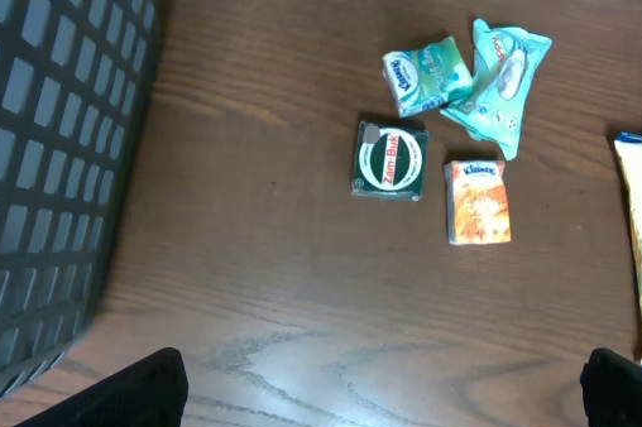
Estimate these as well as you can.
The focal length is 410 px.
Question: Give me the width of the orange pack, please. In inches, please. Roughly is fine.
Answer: Around 2 inches, I'd say.

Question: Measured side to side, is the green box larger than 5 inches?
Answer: No

